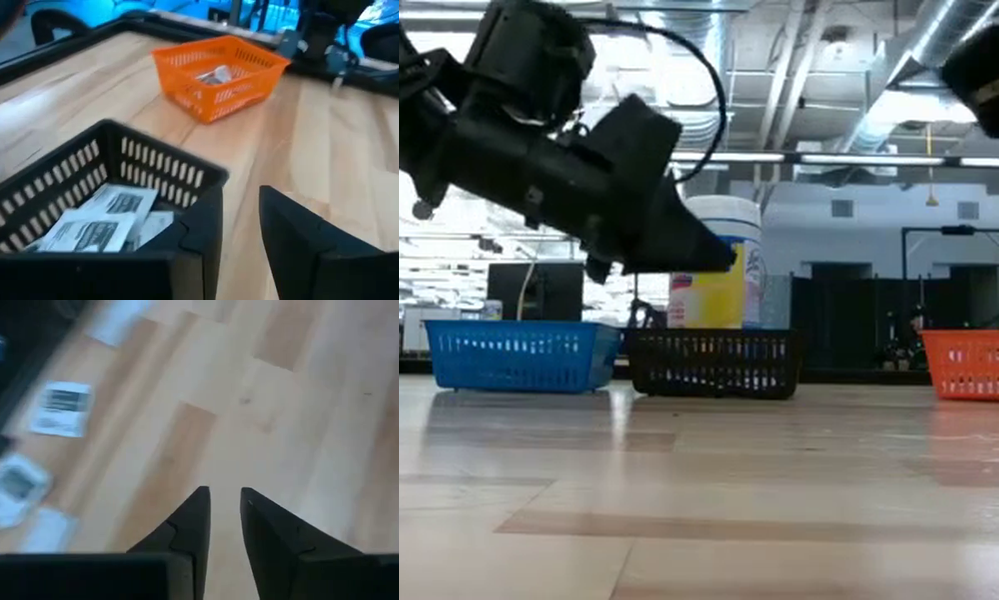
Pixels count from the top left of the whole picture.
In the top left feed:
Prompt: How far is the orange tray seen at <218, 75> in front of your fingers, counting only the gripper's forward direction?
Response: 298 mm or so.

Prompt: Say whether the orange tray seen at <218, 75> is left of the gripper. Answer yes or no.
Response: Yes

